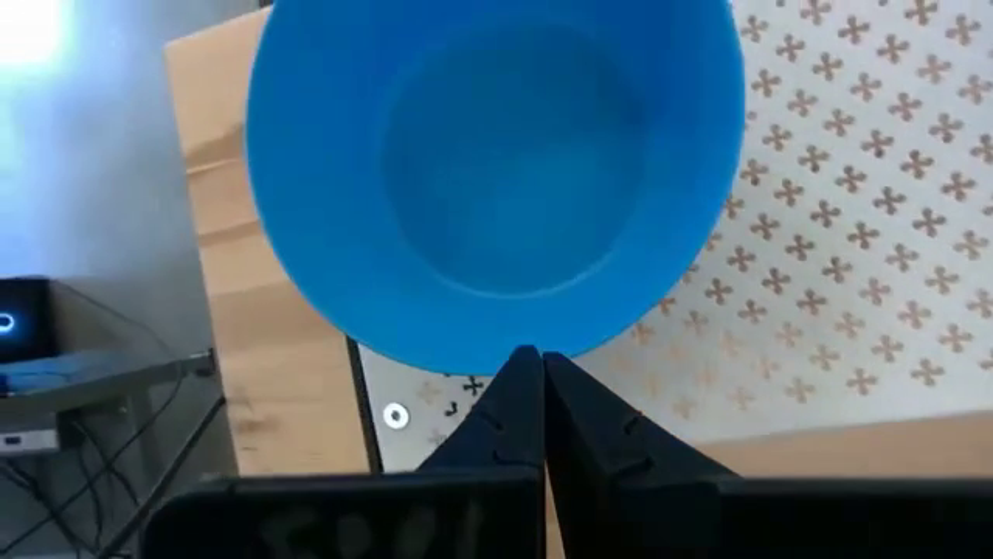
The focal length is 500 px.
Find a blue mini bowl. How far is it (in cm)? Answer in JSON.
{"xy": [494, 138], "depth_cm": 16.0}
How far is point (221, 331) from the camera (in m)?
0.35
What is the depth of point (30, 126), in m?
1.49
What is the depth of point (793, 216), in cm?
14.3
